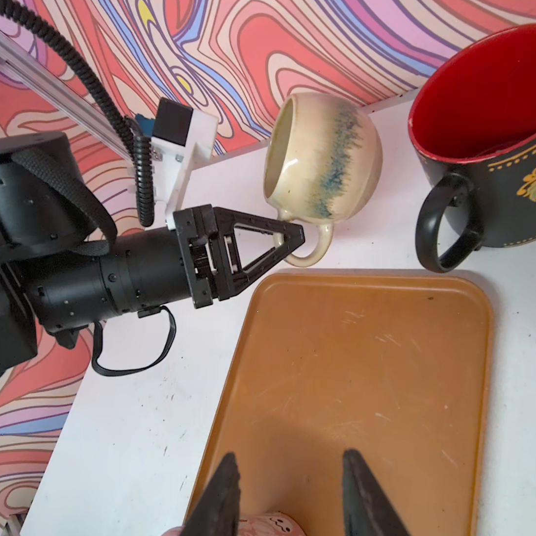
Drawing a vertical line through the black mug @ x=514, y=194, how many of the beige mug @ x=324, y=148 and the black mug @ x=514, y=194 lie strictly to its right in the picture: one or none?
none
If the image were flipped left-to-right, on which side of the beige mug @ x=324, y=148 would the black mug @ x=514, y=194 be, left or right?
left
